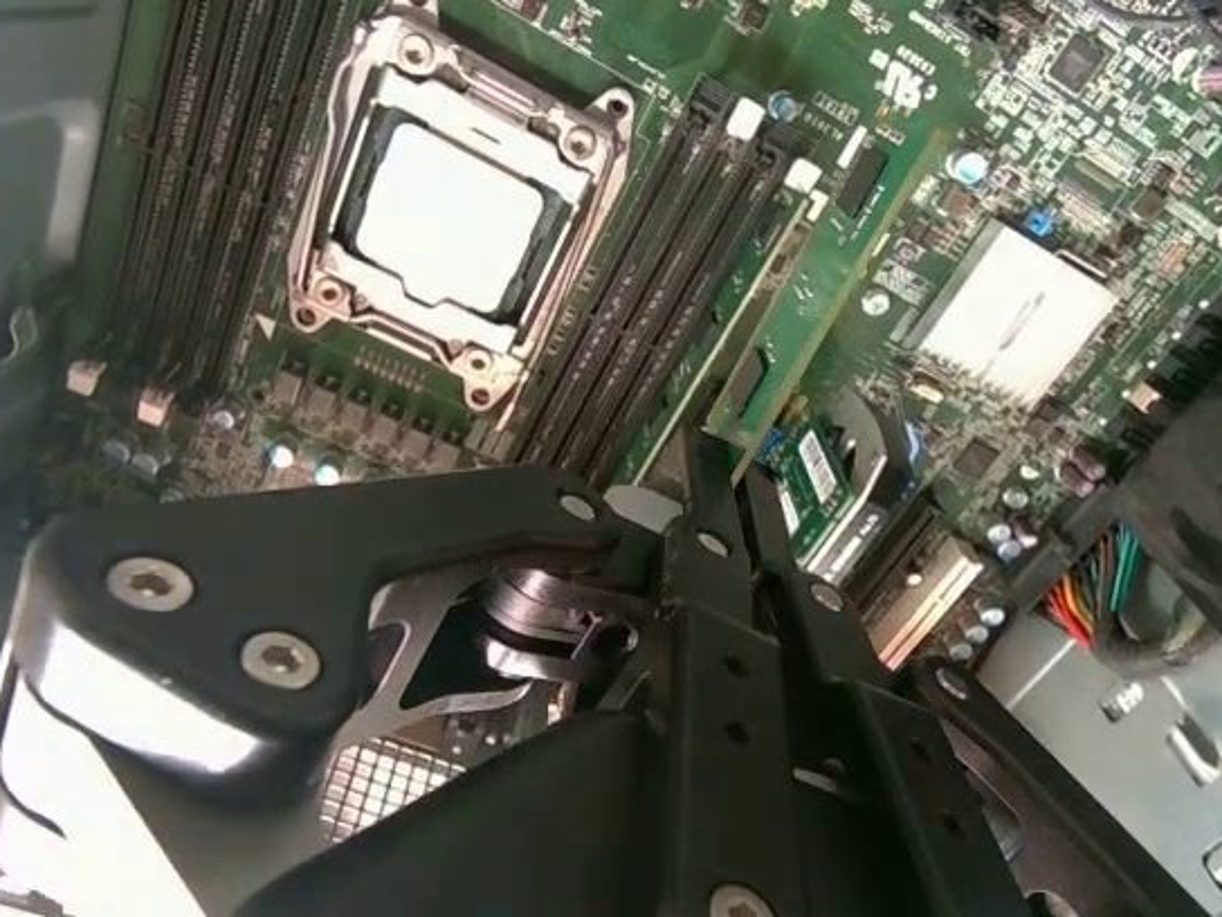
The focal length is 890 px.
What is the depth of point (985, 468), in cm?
29.8
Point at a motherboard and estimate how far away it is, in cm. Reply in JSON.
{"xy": [928, 248], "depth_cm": 25.9}
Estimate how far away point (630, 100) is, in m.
0.235
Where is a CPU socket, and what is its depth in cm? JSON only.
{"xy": [463, 192], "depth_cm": 24.1}
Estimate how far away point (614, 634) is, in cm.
12.0
